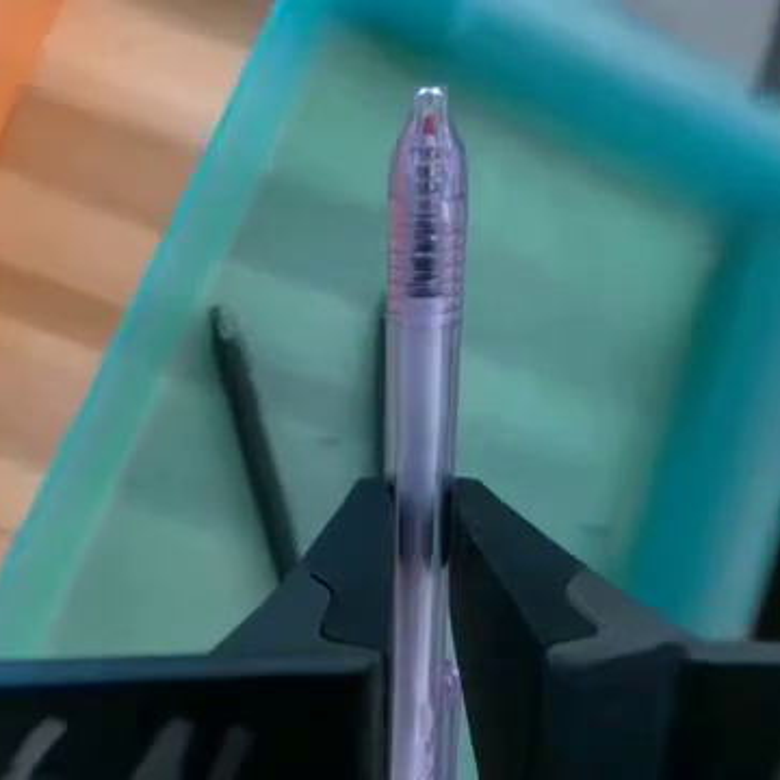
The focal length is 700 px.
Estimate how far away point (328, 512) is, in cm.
24.2
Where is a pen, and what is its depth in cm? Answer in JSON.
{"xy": [419, 356], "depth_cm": 9.6}
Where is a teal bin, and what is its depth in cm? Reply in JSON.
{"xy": [679, 215], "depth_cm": 27.3}
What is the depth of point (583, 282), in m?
0.27
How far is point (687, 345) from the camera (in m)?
0.27
